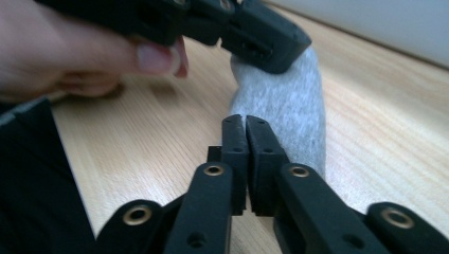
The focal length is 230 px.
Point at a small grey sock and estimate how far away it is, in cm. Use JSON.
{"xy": [280, 97], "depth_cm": 9.9}
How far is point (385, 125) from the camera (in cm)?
12.5
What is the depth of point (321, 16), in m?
0.180
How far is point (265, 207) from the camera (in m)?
0.078
